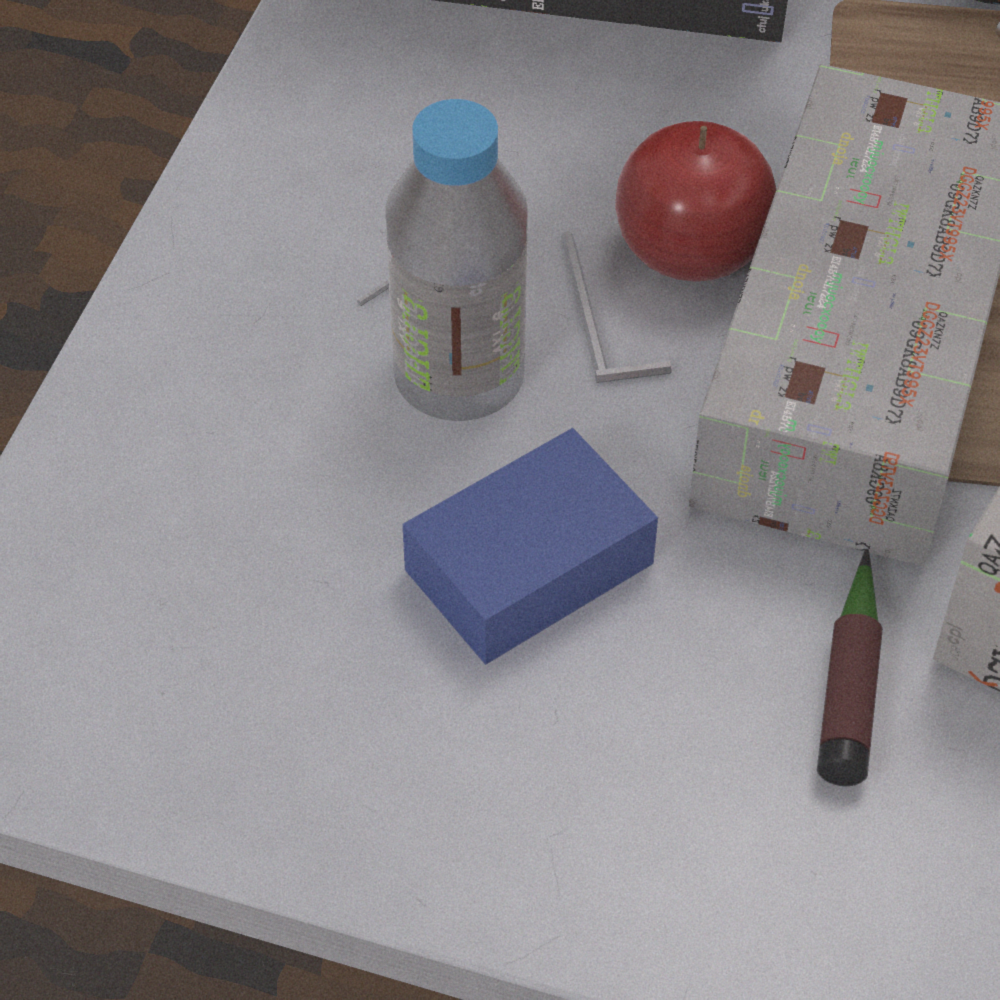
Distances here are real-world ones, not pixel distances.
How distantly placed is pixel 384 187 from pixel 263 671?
0.245 m

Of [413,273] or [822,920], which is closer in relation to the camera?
[822,920]

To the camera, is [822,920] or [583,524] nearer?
[822,920]

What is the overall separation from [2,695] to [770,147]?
0.403 meters

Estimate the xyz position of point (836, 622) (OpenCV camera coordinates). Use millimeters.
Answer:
(120, 44, 796)

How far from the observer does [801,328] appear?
81.8 centimetres

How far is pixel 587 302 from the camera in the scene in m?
0.898

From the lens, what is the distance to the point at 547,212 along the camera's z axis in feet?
3.068

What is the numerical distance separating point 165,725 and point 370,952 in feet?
0.364

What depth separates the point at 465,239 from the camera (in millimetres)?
792

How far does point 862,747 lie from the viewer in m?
0.761

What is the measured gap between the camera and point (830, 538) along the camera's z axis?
0.827 meters

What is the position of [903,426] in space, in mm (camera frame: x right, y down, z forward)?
(143, -26, 790)

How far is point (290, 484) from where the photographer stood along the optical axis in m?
0.848

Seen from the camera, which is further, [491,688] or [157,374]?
[157,374]

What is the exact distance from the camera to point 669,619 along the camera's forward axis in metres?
0.811
